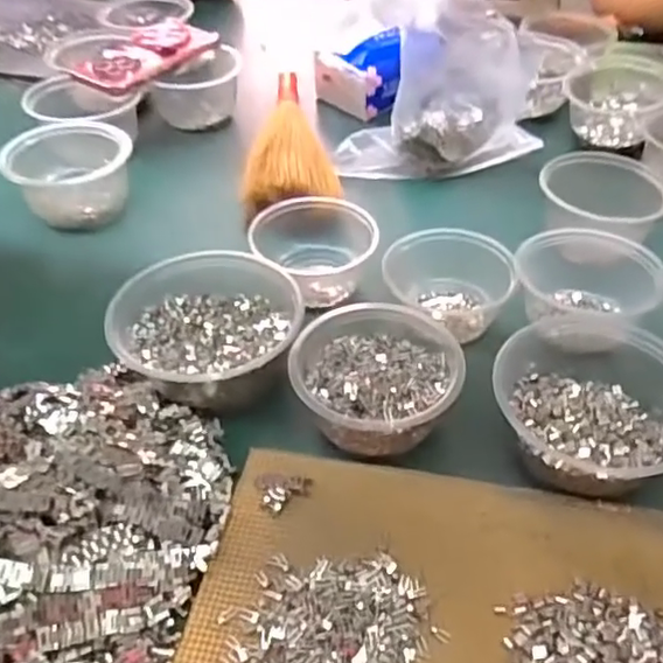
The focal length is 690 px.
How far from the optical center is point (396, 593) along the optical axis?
381 millimetres

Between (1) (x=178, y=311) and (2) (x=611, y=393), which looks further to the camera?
(1) (x=178, y=311)

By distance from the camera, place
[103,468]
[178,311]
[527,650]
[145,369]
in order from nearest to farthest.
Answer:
1. [527,650]
2. [103,468]
3. [145,369]
4. [178,311]

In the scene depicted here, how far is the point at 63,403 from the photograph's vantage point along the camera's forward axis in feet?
1.496

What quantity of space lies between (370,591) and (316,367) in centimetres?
15.4

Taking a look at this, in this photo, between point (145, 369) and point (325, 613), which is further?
point (145, 369)

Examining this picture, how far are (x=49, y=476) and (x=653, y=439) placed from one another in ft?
1.238

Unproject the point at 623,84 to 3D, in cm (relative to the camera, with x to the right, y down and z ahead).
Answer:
(34.5, -29.0, 80.6)

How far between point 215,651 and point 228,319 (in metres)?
0.252

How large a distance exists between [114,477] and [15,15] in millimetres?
851

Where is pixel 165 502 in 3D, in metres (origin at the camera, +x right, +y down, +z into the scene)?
(-0.100, 0.104, 0.417)

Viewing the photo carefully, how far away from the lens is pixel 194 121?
2.654 feet

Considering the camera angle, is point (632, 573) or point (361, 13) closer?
point (632, 573)

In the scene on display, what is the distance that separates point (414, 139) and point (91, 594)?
20.98 inches

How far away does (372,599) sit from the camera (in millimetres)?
379

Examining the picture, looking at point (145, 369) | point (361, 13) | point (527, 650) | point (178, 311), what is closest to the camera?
point (527, 650)

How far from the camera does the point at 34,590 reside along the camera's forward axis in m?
0.366

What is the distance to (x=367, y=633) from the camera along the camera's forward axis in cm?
36.6

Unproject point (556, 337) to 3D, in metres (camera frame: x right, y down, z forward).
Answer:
(0.178, 0.005, 0.533)

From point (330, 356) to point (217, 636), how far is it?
0.648 feet

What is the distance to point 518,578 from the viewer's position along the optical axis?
15.57 inches

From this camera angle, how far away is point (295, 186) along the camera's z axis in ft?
2.149

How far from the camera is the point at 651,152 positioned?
27.19 inches
